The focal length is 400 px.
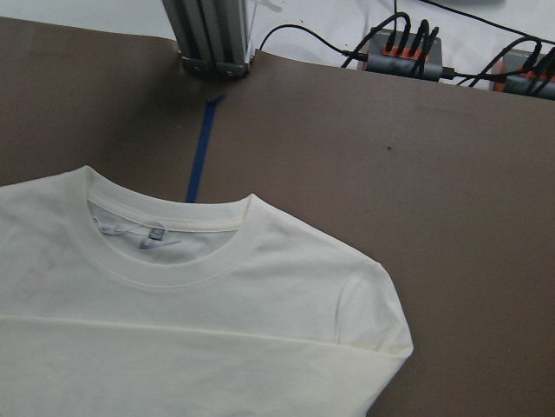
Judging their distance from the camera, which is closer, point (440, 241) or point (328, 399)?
point (328, 399)

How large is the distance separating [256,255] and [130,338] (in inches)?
5.41

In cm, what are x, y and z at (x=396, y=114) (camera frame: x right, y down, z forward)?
(12.1, -9.5, 41.0)

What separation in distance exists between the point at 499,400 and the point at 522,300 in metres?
0.095

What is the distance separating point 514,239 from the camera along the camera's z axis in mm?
390

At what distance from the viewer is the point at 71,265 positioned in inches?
14.91

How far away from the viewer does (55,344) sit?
0.366m

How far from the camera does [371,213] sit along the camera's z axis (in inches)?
15.48

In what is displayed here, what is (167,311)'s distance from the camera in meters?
0.374

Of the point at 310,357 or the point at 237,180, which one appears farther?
the point at 237,180

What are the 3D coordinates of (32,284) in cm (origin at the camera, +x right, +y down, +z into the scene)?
(-23.1, 7.2, 37.5)

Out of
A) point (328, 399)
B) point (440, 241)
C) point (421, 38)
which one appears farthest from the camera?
point (421, 38)

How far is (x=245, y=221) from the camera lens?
39.0 centimetres

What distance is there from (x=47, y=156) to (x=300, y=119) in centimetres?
25.5

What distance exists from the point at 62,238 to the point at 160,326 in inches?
4.98

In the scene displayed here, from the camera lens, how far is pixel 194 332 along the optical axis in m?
0.372

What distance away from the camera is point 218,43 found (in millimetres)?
361
